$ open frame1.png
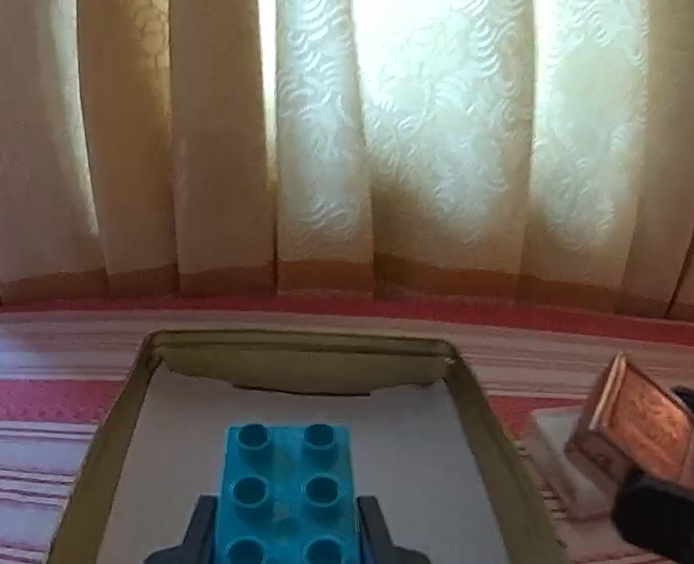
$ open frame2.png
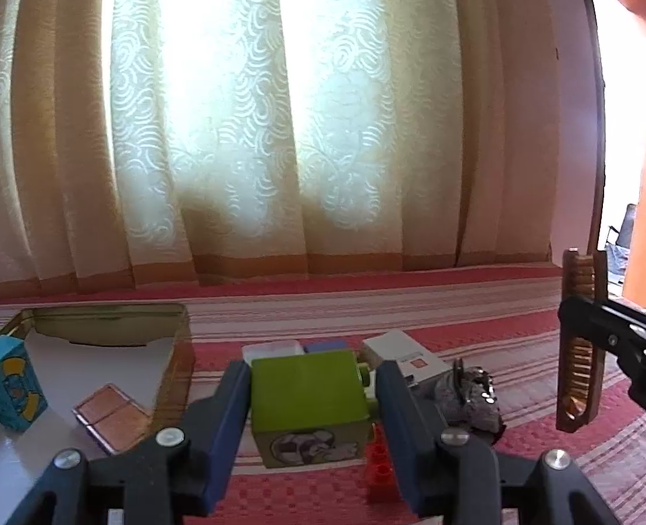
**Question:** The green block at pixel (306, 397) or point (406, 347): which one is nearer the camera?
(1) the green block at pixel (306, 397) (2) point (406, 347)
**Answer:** 1

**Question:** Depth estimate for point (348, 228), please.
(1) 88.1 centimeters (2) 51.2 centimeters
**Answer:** 2

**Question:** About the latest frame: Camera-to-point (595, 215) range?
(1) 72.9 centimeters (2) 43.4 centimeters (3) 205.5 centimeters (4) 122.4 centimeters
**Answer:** 1

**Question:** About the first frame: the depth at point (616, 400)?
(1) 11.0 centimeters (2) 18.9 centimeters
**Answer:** 1

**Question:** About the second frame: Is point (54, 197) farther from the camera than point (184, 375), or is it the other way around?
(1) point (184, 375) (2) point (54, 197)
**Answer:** 2

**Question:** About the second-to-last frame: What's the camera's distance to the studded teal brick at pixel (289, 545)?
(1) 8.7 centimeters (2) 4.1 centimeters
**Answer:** 1

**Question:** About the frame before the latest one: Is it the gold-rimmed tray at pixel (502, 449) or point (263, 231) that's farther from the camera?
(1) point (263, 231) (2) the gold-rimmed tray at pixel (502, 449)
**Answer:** 1

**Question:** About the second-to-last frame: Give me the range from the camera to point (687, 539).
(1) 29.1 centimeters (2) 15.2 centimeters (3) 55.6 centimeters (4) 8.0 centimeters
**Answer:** 4

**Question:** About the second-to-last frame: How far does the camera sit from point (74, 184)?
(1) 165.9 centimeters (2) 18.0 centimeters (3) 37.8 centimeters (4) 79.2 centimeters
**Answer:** 3

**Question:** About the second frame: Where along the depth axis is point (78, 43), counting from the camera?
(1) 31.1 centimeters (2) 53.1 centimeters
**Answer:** 1

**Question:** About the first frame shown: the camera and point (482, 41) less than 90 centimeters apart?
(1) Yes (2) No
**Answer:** 1

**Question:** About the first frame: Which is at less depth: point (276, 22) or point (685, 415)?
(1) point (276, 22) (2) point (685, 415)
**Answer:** 2

